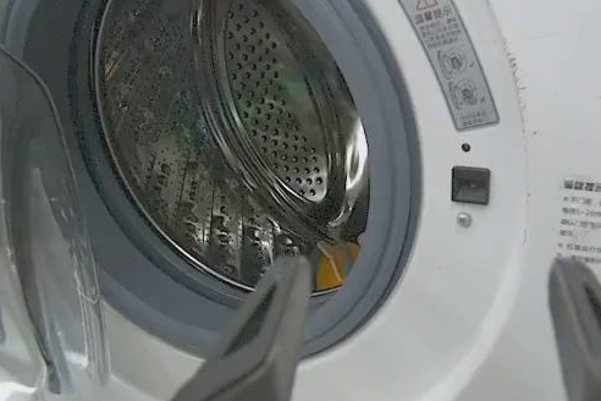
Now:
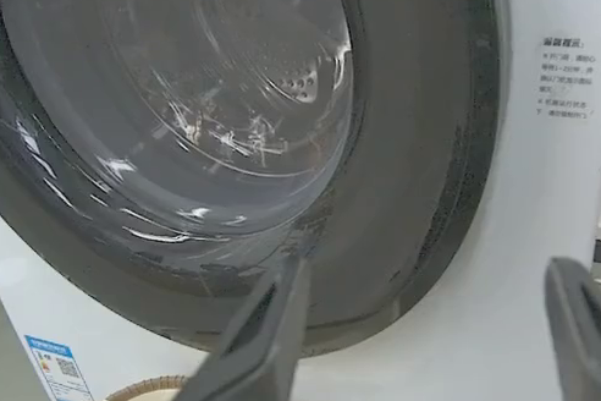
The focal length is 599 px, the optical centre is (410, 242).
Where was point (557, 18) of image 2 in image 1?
[579, 161]
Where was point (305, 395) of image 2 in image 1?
out of view
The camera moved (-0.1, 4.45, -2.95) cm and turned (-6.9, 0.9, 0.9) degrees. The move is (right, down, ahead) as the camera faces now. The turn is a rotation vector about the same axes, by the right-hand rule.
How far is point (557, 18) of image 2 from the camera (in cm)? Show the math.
Same point in image 1: (579, 161)
Lens distortion: small
With the camera's turn undone = (579, 161) rotated by (6.9, -0.9, -0.9) degrees = (571, 84)
Parallax in y = 84 - 18 = 66 px
Pixels from centre = 84 - 242 = -158 px
Depth = (focal length * move down - pixels from centre * move ahead) / parallax = (599 * 4.45 - (-158) * (-2.95)) / 66 = (2665.55 - 466.1) / 66 = 2199.45 / 66 = 33.3 cm
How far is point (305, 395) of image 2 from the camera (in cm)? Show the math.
Same point in image 1: out of view, so can't triangulate
Depth: about 56.1 cm
